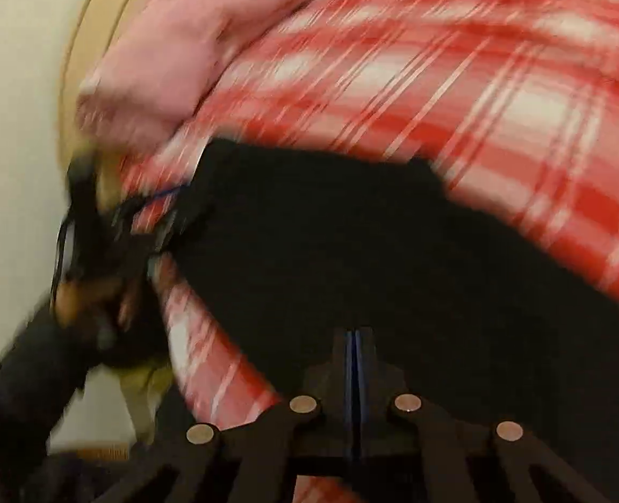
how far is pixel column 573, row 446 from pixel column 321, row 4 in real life ~28.6 in
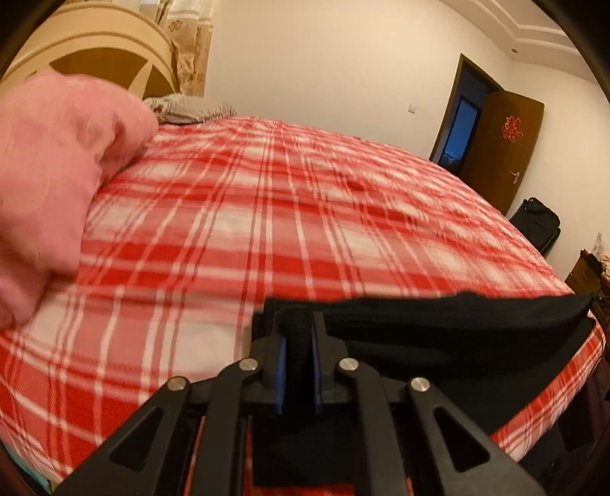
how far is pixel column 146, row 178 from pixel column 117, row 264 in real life ~8.2 in
